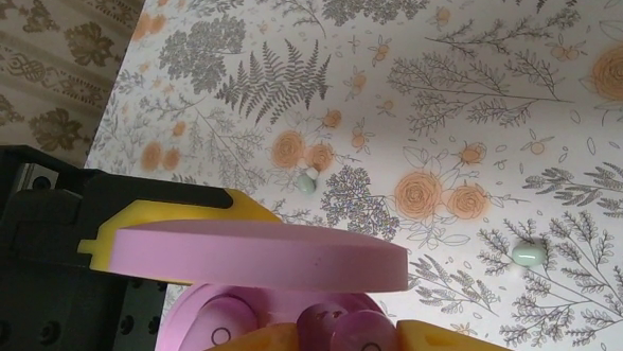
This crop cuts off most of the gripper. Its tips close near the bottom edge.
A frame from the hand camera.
Relative to my fingers, the seated earbud is on my left.
The sideways correction needed to align the end effector with the open lid is 1.4cm left.
The depth of the open lid is 6.5cm.
